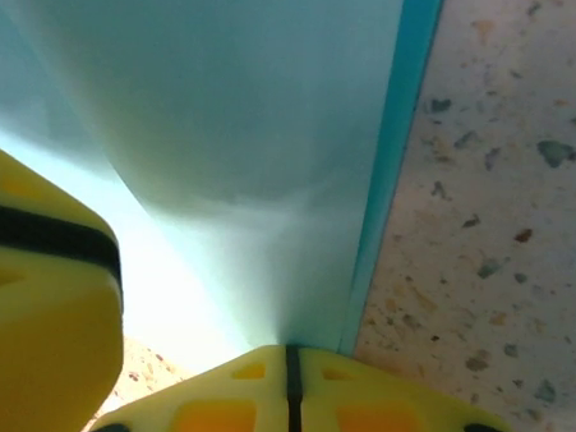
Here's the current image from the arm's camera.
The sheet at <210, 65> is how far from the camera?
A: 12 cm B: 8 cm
B
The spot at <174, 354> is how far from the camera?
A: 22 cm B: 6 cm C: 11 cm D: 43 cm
C
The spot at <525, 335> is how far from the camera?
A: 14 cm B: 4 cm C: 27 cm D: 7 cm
D
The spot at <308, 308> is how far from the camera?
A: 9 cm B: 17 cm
A
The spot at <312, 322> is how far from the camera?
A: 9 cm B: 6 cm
A
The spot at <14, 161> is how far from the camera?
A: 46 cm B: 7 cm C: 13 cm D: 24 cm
B
